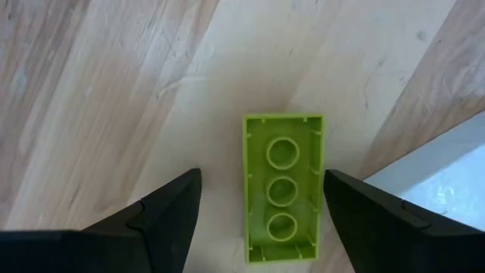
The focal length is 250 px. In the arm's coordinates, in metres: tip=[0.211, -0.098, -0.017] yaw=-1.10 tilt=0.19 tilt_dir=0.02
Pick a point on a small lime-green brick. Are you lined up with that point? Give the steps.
Small lime-green brick: pixel (282, 188)
Spot straight below the gripper: (266, 181)
Gap right in the image ≈ 0.004 m
Gap up in the image ≈ 0.001 m
Image right, in the arm's axes = (cos(yaw), sin(yaw)) = (cos(-1.10), sin(-1.10)) = (0.454, -0.891)
Image up, in the arm's axes = (-sin(yaw), cos(yaw)) = (0.891, 0.454)
Move = gap right * image right + gap up * image up = 0.004 * (0.454, -0.891) + 0.001 * (0.891, 0.454) = (0.003, -0.003) m
Target = tip + move = (0.211, -0.098) + (0.003, -0.003) = (0.214, -0.101) m
Distance to move = sqrt(0.003^2 + (-0.003)^2) = 0.004 m
Lined up (within 0.02 m)? 0.004 < 0.02, so yes
